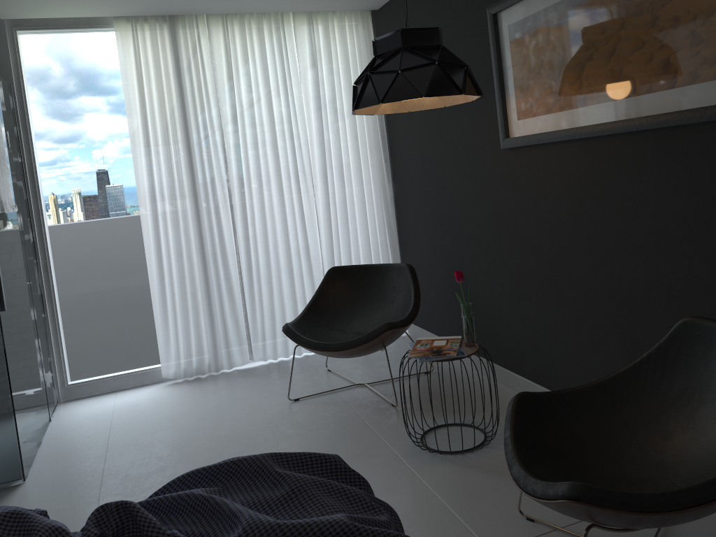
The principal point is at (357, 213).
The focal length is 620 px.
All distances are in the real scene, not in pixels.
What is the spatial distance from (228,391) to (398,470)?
1.63m

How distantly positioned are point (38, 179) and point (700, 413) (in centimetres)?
391

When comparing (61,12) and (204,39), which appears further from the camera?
(204,39)

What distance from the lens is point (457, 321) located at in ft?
13.1

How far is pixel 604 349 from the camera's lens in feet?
8.81

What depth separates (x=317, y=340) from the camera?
12.2 ft

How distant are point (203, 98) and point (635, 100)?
2.92 m

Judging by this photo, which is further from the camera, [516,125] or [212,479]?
[516,125]

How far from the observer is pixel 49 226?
162 inches

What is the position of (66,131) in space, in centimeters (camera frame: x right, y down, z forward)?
(-195, -55, 413)

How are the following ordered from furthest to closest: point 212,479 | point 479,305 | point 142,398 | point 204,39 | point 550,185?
point 204,39, point 142,398, point 479,305, point 550,185, point 212,479

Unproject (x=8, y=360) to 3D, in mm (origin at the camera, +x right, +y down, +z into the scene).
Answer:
(-1669, 701, 2945)

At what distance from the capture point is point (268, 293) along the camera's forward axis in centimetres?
445

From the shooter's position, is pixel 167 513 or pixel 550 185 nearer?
pixel 167 513

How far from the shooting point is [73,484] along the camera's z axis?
2.88 metres

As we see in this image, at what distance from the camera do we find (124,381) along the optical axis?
4229mm

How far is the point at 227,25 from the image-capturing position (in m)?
4.28

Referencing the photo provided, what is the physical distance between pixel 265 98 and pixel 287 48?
16.1 inches

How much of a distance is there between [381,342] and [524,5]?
1874mm

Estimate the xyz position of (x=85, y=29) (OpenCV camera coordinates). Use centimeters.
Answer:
(-182, -123, 413)

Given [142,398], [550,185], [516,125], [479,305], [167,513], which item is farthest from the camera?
[142,398]

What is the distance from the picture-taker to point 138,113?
418 centimetres

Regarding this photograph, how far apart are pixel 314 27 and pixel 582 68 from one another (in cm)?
246
